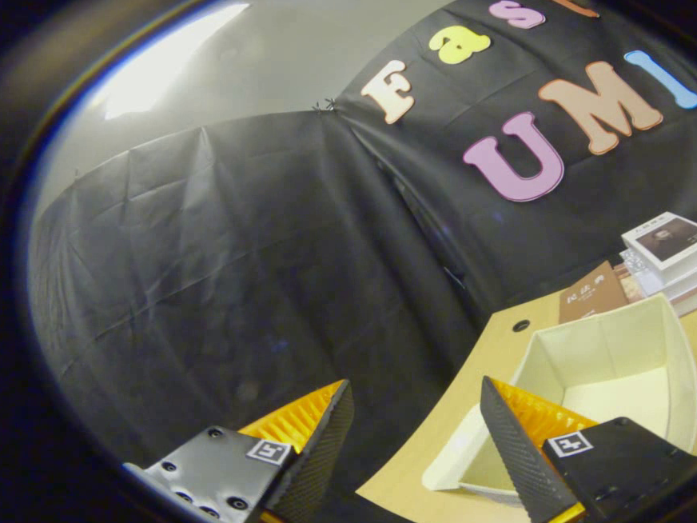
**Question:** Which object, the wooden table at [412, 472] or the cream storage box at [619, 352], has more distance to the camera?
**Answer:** the wooden table

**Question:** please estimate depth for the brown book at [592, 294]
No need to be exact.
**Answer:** 40 cm

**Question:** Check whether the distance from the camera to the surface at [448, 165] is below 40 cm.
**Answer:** no

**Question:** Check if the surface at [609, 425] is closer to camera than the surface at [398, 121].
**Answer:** yes

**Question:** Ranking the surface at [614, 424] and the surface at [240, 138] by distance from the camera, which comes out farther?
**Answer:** the surface at [240, 138]

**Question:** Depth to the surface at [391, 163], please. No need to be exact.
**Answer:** 112 cm

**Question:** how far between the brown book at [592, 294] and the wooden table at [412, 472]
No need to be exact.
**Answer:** 62 cm

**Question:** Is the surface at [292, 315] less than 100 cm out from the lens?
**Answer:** yes

